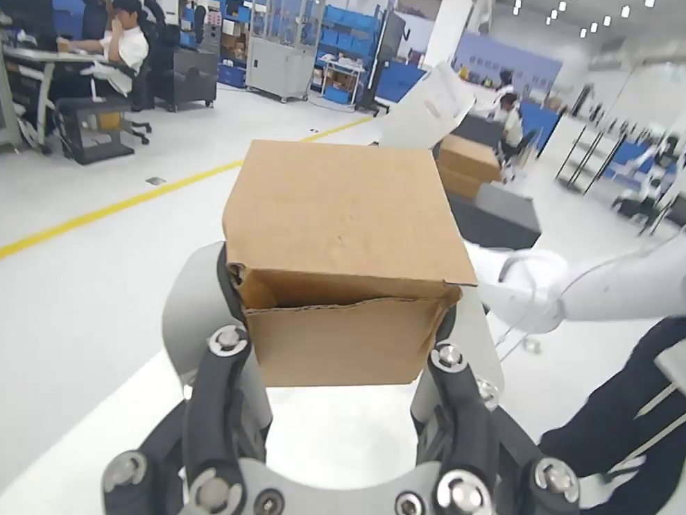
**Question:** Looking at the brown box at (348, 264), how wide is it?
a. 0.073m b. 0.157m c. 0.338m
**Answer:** a

